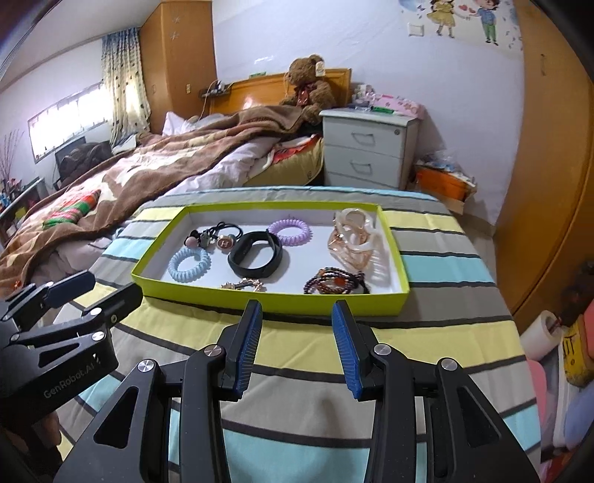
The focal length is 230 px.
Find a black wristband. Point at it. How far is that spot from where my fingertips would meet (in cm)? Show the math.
Where the fingertips would meet: at (297, 312), depth ≈ 12.9 cm
Black wristband: at (246, 242), depth ≈ 25.6 cm
Ahead = object depth − fingertip depth = 25.6 − 12.9 = 12.7 cm
Right of the fingertips ≈ -5.7 cm
Down from the fingertips ≈ -4.5 cm
Distance = √(ahead² + right² + down²) = √(12.7² + (-5.7)² + (-4.5)²) = 14.6 cm
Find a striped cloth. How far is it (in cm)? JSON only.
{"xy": [297, 425], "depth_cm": 12.4}
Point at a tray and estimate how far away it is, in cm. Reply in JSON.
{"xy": [386, 281], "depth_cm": 22.2}
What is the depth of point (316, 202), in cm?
29.2
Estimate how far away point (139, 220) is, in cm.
36.5
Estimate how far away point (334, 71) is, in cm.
105.7
